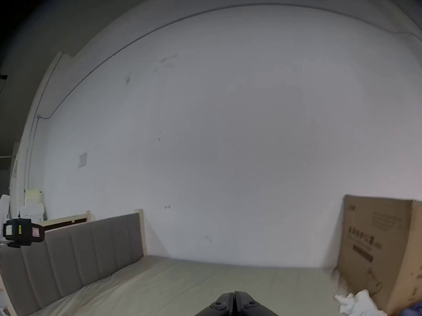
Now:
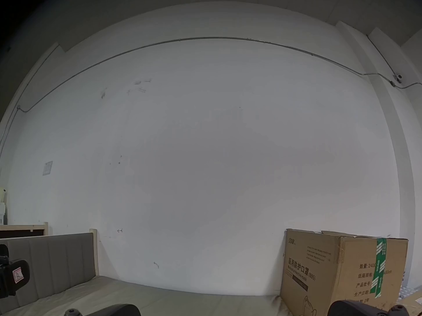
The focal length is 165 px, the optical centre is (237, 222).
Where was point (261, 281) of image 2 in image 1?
[318, 252]
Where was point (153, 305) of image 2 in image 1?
[207, 281]
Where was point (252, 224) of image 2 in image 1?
[309, 191]
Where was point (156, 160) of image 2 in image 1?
[198, 131]
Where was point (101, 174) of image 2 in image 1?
[140, 154]
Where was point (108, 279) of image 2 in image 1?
[157, 257]
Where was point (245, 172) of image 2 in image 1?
[296, 134]
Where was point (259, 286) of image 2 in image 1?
[317, 258]
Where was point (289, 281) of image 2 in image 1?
[348, 252]
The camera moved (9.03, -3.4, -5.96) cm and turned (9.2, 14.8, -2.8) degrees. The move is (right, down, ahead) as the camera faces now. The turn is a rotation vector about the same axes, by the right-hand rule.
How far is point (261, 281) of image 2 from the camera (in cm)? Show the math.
Same point in image 1: (318, 252)
Lens distortion: too large to triangulate
Depth by eye ≈ 113.8 cm
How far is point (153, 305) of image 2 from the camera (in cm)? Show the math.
Same point in image 1: (207, 281)
Lens distortion: too large to triangulate
Depth by eye ≈ 79.7 cm
